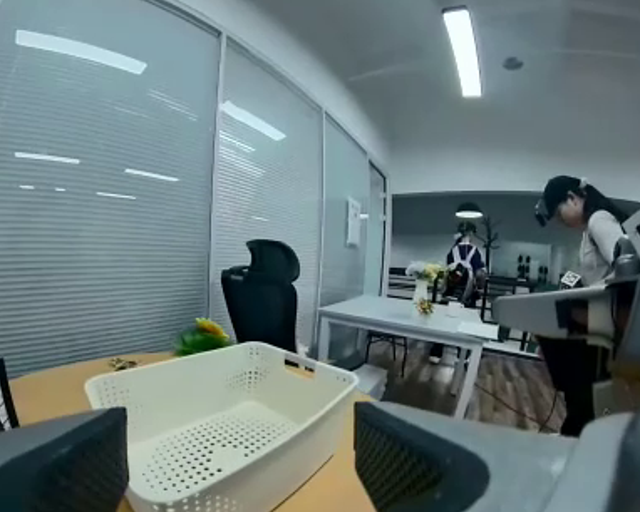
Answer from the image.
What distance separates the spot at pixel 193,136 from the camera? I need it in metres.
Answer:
1.014
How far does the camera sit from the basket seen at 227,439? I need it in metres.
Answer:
0.341
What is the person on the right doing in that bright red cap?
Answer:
The cap on the person at the right is dark, not bright red, and the person is looking down.
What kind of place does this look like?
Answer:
It looks like an indoor office or lab room with glass partitions, tables and a wood-look floor.
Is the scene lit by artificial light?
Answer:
Yes, there are bright light fixtures on overhead, and their reflections show in the glass.
